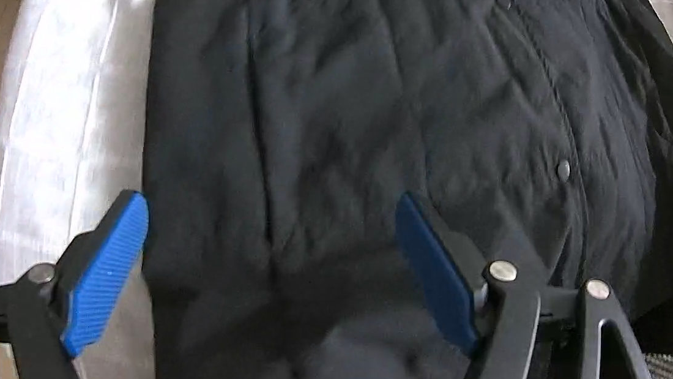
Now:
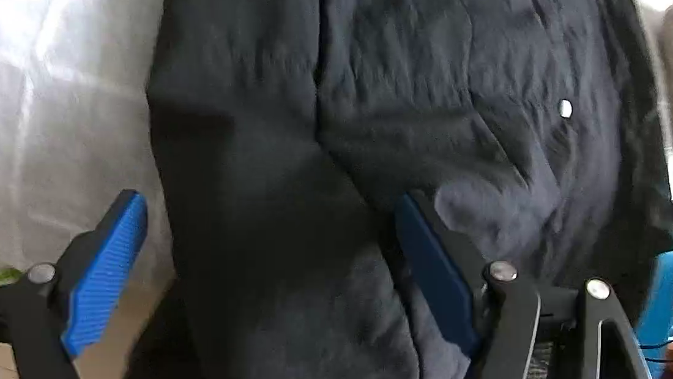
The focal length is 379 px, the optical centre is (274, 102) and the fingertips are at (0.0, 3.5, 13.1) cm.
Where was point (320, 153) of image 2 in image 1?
[269, 302]
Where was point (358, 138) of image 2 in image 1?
[306, 282]
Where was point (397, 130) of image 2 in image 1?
[343, 269]
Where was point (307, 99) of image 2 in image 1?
[260, 259]
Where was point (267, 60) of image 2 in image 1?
[222, 236]
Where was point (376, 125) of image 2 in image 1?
[324, 268]
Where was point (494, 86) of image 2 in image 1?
[463, 188]
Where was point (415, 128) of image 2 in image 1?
[361, 263]
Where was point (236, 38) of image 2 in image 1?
[195, 225]
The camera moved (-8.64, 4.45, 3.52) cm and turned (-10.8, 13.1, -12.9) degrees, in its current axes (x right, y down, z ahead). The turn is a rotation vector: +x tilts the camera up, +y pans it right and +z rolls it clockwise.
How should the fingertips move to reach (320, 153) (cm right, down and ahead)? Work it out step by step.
In image 1: (269, 302)
Lens distortion: large, but it has little effect on this depth
Corrected for the turn = (269, 302) rotated by (10.8, -13.1, 12.9) degrees = (149, 209)
Disparity in x = 149 - 320 = -171 px
Pixels from centre = 149 - 274 = -125 px
Depth = (focal length × move right - pixels from centre × move ahead) / disparity = (379 × (-8.64) - (-125) × 3.52) / (-171) = (-3274.56 - (-440)) / (-171) = -2834.56 / (-171) = 16.6 cm
Right of the camera = (x - centre x) × depth / focal length = (320 - 274) × 16.6 / 379 = 2.0 cm
Down from the camera = (y - centre y) × depth / focal length = (153 - 102) × 16.6 / 379 = 2.2 cm
From the fingertips = (right, down, depth) - fingertips = (2.0, 2.2, 16.6) - (0.0, 3.5, 13.1) = (2.0, -1.3, 3.5) cm
Between the fingers? no
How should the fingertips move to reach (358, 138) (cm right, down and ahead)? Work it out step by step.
In image 1: (306, 282)
Lens distortion: large, but it has little effect on this depth
Corrected for the turn = (306, 282) rotated by (10.8, -13.1, 12.9) degrees = (189, 196)
Disparity in x = 189 - 358 = -169 px
Pixels from centre = 189 - 274 = -85 px
Depth = (focal length × move right - pixels from centre × move ahead) / disparity = (379 × (-8.64) - (-85) × 3.52) / (-169) = (-3274.56 - (-299.2)) / (-169) = -2975.36 / (-169) = 17.6 cm
Right of the camera = (x - centre x) × depth / focal length = (358 - 274) × 17.6 / 379 = 3.9 cm
Down from the camera = (y - centre y) × depth / focal length = (138 - 102) × 17.6 / 379 = 1.7 cm
From the fingertips = (right, down, depth) - fingertips = (3.9, 1.7, 17.6) - (0.0, 3.5, 13.1) = (3.9, -1.8, 4.5) cm
Between the fingers? no
